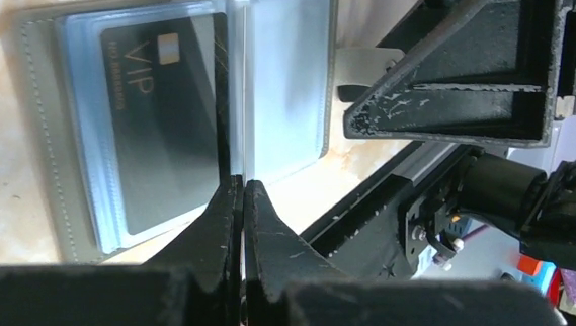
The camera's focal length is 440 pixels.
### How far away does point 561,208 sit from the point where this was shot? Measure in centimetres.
34.7cm from the camera.

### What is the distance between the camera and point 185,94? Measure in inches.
Around 6.9in.

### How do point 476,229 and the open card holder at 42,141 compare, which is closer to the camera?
It looks like the open card holder at 42,141 is nearer.

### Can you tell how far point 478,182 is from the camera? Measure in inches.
It's roughly 16.0in from the lens.

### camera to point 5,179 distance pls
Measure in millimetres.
143mm or so.

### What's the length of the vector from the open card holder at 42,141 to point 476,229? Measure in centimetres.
Just about 47.3cm.

